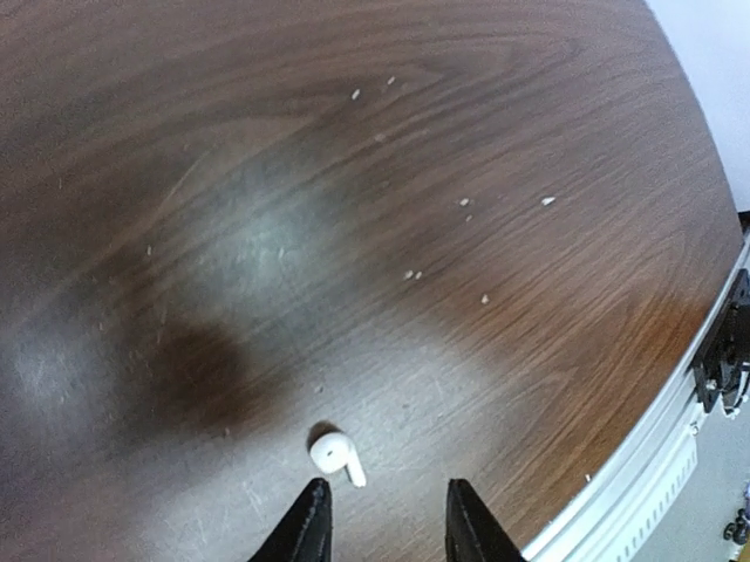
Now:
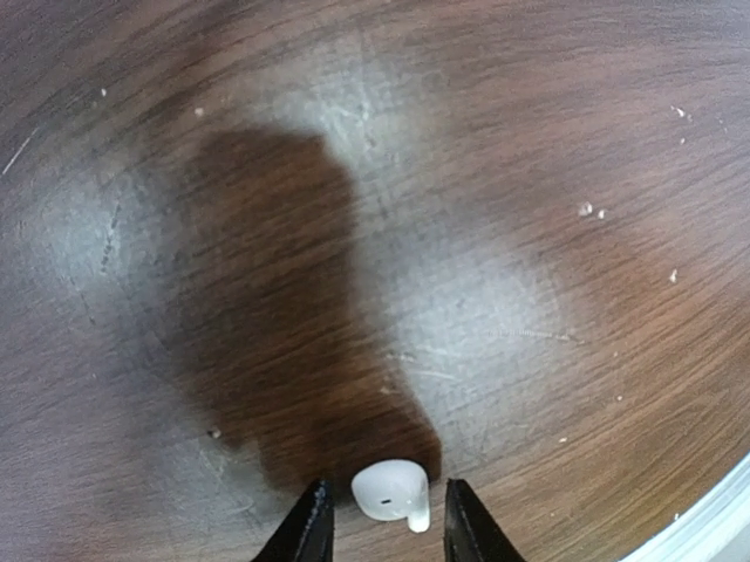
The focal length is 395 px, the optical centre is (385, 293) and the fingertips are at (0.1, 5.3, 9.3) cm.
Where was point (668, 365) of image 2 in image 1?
[504, 356]
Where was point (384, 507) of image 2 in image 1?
[330, 459]
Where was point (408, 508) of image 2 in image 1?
[346, 459]
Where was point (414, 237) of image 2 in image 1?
[316, 307]
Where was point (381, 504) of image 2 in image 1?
[327, 456]
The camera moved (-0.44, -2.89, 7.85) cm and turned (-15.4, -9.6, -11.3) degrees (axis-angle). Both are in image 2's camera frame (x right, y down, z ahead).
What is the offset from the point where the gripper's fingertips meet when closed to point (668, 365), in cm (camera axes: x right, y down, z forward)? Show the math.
Match in image 1: (504, 356)
Lens distortion: too large to triangulate
Depth by eye ≈ 11.0 cm
Right of the camera ≈ 9.7 cm
Down from the camera ≈ 2.5 cm
From the fingertips = (right, down, depth) − fingertips = (9.7, 2.5, 11.0) − (0.1, 5.3, 9.3) = (9.6, -2.8, 1.7) cm
Between the fingers? no
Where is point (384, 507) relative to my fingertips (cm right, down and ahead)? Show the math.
Match in image 1: (330, 459)
Lens distortion: large, but it has little effect on this depth
With the camera's turn undone = (330, 459) rotated by (15.4, 9.6, 11.3) degrees = (379, 337)
Parallax in y = 337 − 507 = -170 px
Pixels from centre = 337 − 293 = 44 px
Depth = (focal length × move down − pixels from centre × move ahead) / parallax = (395 × (-2.89) − 44 × 7.85) / (-170) = (-1141.55 − 345.4) / (-170) = -1486.95 / (-170) = 8.7 cm
Right of the camera ≈ 0.0 cm
Down from the camera ≈ 5.3 cm
From the fingertips = (right, down, depth) − fingertips = (0.0, 5.3, 8.7) − (0.1, 5.3, 9.3) = (-0.1, 0.0, -0.6) cm
Between the fingers? yes
